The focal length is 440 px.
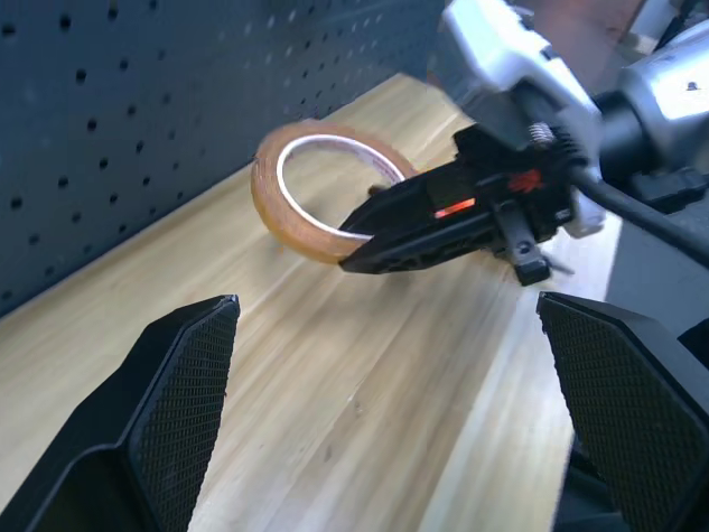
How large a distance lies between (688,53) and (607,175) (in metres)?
0.055

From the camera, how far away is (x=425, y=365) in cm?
25.6

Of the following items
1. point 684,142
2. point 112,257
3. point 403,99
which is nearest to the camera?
point 684,142

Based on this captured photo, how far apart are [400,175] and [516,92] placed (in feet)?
0.431

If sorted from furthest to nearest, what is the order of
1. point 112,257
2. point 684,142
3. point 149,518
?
point 112,257 > point 684,142 > point 149,518

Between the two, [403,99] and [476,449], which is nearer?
[476,449]

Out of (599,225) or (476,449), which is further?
(476,449)

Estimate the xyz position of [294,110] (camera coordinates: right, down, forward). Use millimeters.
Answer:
(-52, -133, 378)

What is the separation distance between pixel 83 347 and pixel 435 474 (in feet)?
0.627

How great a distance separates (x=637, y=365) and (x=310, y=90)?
0.368 metres

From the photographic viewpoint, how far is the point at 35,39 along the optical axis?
0.599 ft

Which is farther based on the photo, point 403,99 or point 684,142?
point 403,99

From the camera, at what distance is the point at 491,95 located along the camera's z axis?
13.6 centimetres

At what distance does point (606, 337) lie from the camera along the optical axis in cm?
7.9

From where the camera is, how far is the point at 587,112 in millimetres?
142

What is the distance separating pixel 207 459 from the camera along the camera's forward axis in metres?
0.082

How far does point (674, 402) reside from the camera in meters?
0.062

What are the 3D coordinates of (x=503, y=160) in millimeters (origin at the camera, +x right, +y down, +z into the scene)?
(59, -42, 176)

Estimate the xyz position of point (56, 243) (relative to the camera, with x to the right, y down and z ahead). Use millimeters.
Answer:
(-162, -12, 237)

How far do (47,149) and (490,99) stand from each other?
20.3cm

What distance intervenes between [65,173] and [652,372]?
10.09 inches

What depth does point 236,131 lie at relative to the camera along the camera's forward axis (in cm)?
32.5

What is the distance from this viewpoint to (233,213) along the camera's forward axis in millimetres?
315
